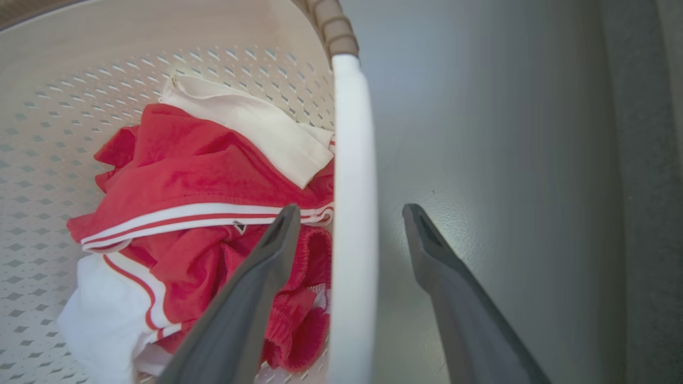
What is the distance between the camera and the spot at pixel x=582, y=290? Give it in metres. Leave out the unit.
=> 0.199
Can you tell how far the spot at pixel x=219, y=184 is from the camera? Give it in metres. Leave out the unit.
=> 0.162
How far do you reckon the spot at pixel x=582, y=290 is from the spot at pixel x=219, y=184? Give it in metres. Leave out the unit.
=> 0.281
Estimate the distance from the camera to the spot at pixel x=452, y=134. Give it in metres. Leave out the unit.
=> 0.243
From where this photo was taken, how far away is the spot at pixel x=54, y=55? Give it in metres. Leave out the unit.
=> 0.145
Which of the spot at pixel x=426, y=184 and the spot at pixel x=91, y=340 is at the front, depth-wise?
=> spot at pixel x=91, y=340
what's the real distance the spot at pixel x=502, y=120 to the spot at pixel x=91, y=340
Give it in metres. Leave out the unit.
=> 0.357
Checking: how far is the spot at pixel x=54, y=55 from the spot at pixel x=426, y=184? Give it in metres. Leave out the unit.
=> 0.279
